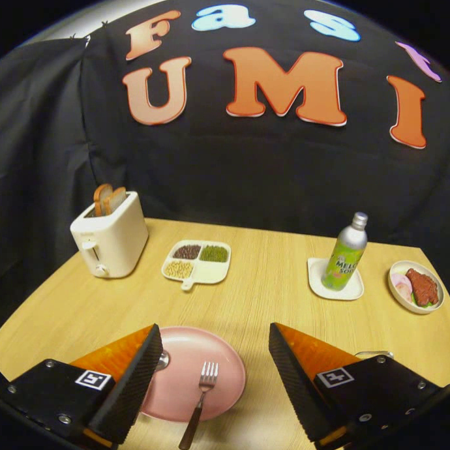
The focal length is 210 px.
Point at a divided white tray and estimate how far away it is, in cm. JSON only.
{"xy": [211, 272], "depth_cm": 49.3}
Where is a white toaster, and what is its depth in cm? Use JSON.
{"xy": [111, 242], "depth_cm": 42.2}
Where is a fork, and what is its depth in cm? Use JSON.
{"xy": [199, 399], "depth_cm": 23.0}
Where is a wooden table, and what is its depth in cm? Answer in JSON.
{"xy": [262, 290], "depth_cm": 45.2}
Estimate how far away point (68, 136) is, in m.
0.619
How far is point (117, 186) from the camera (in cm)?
85.2
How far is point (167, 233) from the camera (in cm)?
68.7
